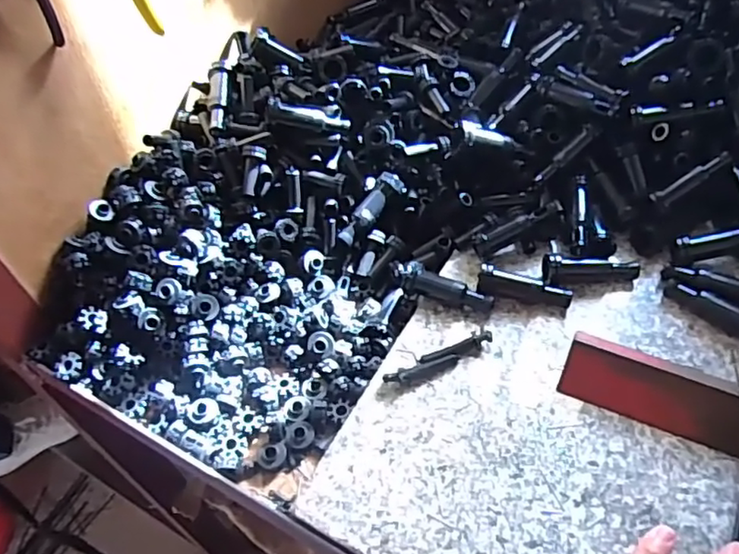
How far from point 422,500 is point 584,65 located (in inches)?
14.09

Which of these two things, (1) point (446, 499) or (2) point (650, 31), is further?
(2) point (650, 31)

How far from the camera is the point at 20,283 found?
430 mm

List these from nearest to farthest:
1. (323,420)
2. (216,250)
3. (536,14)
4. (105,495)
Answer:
(323,420), (216,250), (536,14), (105,495)

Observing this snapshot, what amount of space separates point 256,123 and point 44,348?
23.8 cm

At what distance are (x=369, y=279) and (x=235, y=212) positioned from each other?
12.0 centimetres

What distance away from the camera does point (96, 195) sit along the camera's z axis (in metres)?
0.466

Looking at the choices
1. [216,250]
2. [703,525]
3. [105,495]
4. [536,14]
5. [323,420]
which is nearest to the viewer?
[703,525]

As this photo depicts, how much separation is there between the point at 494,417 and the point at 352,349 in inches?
4.42

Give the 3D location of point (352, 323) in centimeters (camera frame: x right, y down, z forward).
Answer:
(-1.2, 3.4, 45.2)

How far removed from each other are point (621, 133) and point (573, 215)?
0.077 metres

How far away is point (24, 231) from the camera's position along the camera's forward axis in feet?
1.378

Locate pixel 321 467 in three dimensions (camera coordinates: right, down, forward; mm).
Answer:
(-30, 118, 377)

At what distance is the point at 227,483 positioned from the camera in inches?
15.37

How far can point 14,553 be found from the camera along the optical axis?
3.971ft

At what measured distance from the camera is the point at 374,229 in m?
0.485

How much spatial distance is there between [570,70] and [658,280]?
7.34 inches

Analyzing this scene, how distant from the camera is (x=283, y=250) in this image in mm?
480

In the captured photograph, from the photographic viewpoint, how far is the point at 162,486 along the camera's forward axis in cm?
71.3

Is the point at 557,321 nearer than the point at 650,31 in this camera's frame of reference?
Yes

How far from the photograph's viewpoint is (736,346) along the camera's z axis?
40.8 cm

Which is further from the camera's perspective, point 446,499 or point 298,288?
point 298,288

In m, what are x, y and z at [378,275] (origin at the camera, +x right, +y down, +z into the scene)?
(0.007, -0.001, 0.484)
